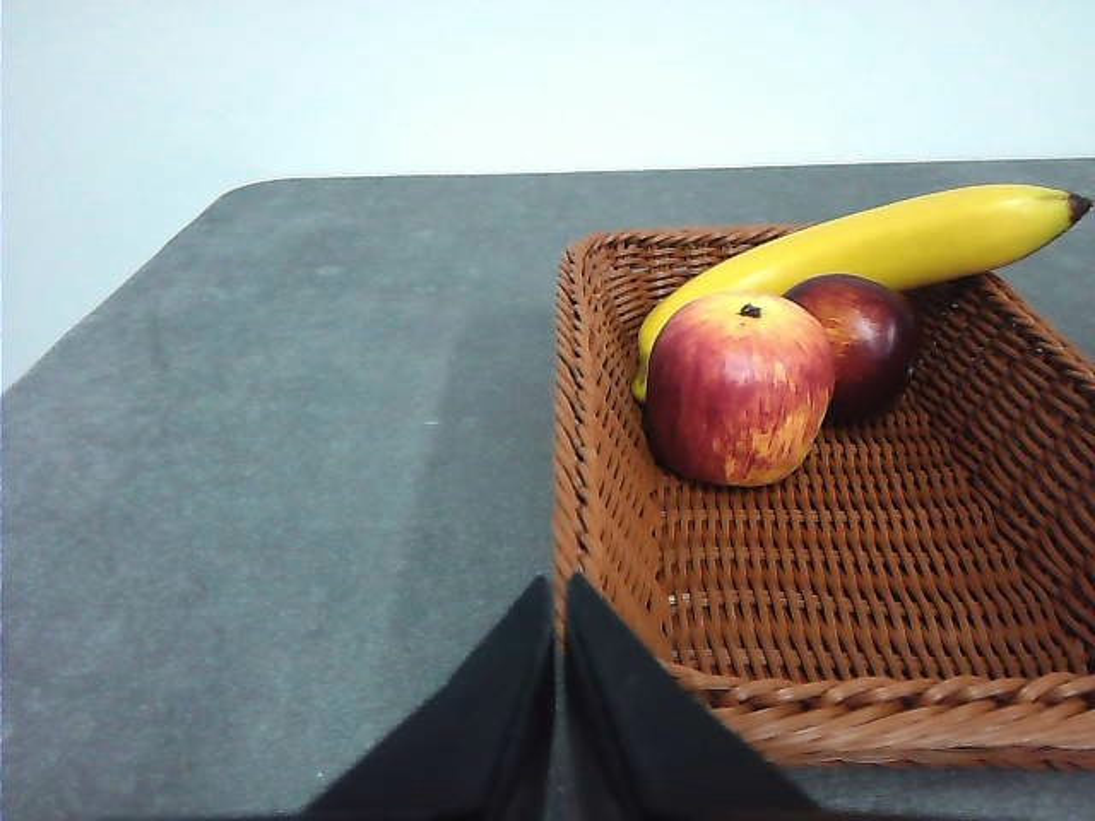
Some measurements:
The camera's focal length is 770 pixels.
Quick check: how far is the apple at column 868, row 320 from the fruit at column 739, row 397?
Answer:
0.085m
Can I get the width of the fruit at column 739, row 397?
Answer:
0.067m
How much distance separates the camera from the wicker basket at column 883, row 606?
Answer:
0.262m
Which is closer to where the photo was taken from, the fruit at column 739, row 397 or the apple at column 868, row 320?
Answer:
The fruit
